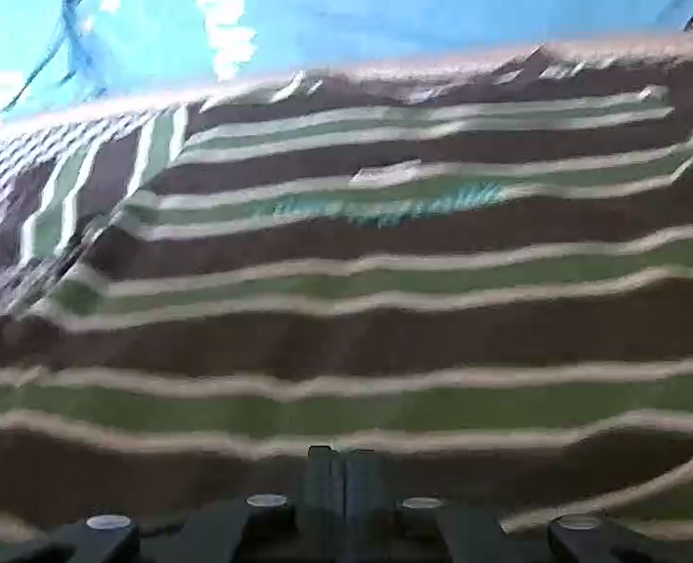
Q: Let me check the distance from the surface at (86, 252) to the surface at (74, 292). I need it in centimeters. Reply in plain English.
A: 3.7 centimeters or so.
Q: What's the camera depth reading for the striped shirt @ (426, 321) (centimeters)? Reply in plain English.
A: Close to 29.2 centimeters.
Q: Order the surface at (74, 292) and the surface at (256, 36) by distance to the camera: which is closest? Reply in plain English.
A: The surface at (74, 292) is nearer the lens.
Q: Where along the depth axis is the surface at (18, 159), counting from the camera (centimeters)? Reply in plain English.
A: 61.4 centimeters from the camera.
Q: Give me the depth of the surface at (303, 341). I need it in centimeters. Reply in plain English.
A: Roughly 29.7 centimeters from the viewpoint.
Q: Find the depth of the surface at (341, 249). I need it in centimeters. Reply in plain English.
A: Maybe 35.7 centimeters.
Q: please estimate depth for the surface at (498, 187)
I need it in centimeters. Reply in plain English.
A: About 37.1 centimeters.
